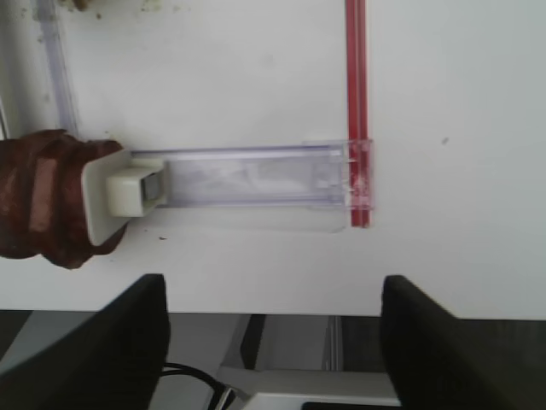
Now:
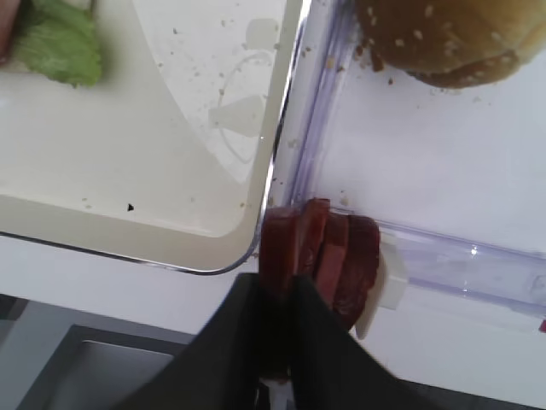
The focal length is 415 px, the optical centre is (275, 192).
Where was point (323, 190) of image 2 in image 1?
[86, 132]
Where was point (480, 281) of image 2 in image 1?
[265, 187]
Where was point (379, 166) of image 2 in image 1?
[125, 97]
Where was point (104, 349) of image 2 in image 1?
hidden
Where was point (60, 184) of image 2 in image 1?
out of view
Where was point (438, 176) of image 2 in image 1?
[180, 91]
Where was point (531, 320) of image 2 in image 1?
[337, 217]
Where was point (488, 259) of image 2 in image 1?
[261, 161]
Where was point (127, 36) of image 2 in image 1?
out of view
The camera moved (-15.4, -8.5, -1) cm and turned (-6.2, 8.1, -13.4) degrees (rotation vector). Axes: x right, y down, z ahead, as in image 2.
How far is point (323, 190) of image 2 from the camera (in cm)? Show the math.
Match in image 1: (86, 132)
Lens distortion: small
With the camera's turn undone = (86, 132) rotated by (6.2, -8.1, 13.4) degrees = (31, 24)
Parallax in x = 31 - 323 = -292 px
Pixels from centre = 31 - 275 = -244 px
Depth = (focal length · move right - pixels from centre · move ahead) / parallax = (415 · (-15.4) - (-244) · (-1)) / (-292) = (-6391 - 244) / (-292) = -6635 / (-292) = 22.7 cm
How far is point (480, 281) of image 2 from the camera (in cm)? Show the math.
Match in image 1: (265, 187)
Lens distortion: small
With the camera's turn undone = (265, 187) rotated by (6.2, -8.1, 13.4) degrees = (213, 133)
Parallax in x = 213 - 480 = -267 px
Pixels from centre = 213 - 275 = -62 px
Depth = (focal length · move right - pixels from centre · move ahead) / parallax = (415 · (-15.4) - (-62) · (-1)) / (-267) = (-6391 - 62) / (-267) = -6453 / (-267) = 24.2 cm
